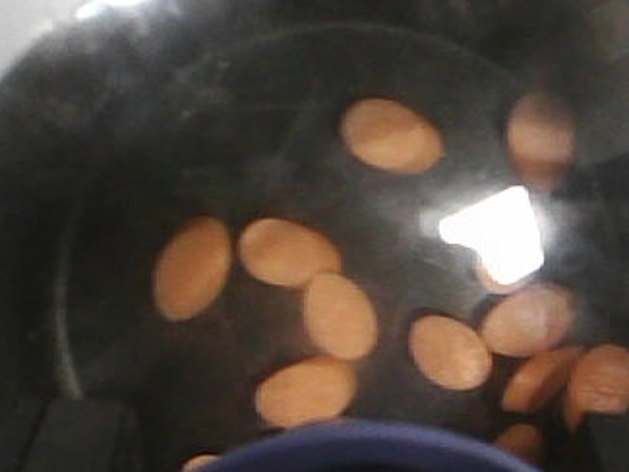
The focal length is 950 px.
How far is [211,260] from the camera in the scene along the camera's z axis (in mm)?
197

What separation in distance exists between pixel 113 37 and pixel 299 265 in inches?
2.26

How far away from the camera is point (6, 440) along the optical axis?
3.91 inches

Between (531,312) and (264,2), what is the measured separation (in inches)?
3.24

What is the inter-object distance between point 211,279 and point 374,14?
2.47 inches

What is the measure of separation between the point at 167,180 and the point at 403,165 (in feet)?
0.157

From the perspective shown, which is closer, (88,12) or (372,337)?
(88,12)

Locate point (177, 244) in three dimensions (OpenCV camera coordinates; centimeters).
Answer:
(-2.8, 0.2, 19.7)

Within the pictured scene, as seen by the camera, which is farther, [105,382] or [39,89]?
[105,382]

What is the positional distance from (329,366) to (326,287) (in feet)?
0.056

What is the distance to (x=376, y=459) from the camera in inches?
3.60

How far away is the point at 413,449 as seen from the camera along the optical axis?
0.295 feet

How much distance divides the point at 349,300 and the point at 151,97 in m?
0.057

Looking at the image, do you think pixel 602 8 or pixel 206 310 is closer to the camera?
pixel 602 8

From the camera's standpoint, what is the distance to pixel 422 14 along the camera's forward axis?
181mm

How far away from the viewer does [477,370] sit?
19.8cm

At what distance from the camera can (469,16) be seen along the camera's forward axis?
17.9 centimetres

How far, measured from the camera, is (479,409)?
0.652 ft

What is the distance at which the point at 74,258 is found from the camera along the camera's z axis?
0.648 feet

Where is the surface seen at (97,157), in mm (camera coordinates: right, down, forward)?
(-43, -16, 191)

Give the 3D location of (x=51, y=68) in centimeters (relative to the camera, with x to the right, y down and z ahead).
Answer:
(-4.9, -3.1, 18.0)
